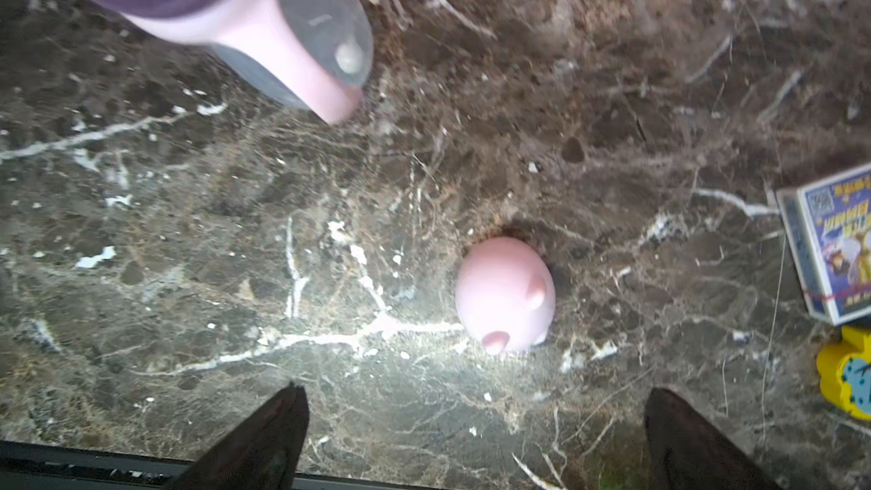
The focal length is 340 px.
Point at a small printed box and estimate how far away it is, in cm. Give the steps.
Location: (842, 213)
Edges: (831, 177), (870, 313)
Size in pixels = sqrt((870 - 831)**2 + (313 - 177)**2) = 141 px
Actual size ~ 8.8 cm
Distance from the camera = focal length * actual size / size in pixels = 340 * 8.8 / 141 = 21.2 cm
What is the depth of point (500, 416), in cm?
25.2
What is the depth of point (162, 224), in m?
0.250
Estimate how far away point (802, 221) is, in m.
0.226
